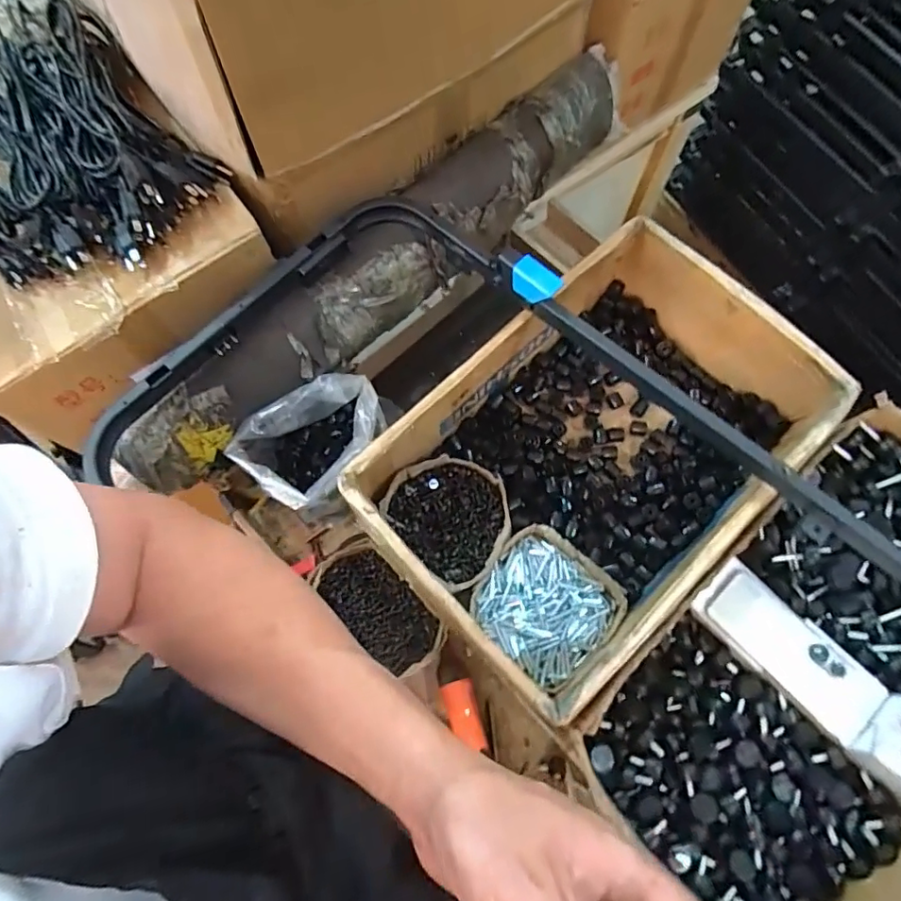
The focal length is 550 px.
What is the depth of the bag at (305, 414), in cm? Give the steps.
Edges: (364, 376), (276, 501)
Actual span ≈ 19.6 cm
Apparent span = √((364 − 276)² + (501 − 376)²) = 153 px
Distance = focal length × actual span / apparent span = 550 × 19.6 / 153 = 70.5 cm
